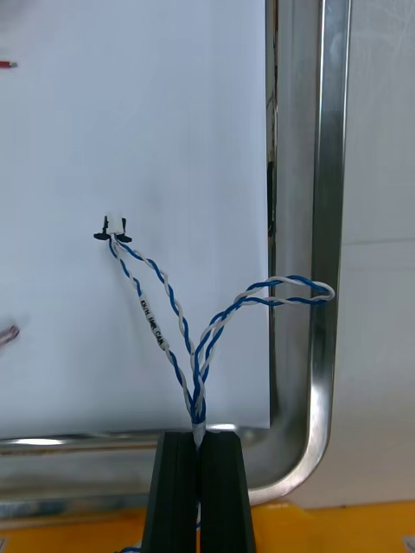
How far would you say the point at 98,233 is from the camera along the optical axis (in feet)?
0.540

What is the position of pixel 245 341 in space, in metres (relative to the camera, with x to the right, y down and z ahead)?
(0.024, 0.035, 0.180)

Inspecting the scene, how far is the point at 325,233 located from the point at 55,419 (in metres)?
0.170

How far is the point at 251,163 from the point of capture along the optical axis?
16.2 centimetres

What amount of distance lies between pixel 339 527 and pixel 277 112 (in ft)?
0.720

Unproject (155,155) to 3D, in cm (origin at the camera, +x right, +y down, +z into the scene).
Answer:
(-2.1, -5.6, 15.9)

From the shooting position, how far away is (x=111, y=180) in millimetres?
160

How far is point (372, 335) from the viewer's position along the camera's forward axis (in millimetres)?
183

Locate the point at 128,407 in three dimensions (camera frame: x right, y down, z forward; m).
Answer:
(-0.039, 0.072, 0.185)

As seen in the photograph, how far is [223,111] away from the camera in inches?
6.13

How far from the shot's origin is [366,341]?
0.184m

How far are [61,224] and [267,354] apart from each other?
12.4cm

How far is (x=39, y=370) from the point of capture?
0.179m

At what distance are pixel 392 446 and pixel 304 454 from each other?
7.3 cm

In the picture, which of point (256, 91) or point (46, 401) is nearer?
point (256, 91)

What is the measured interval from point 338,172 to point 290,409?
0.382ft

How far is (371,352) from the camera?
18.5cm

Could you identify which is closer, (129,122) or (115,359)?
(129,122)

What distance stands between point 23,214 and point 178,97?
9.1 centimetres

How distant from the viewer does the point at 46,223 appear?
0.536 feet

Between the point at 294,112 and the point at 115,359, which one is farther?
the point at 115,359
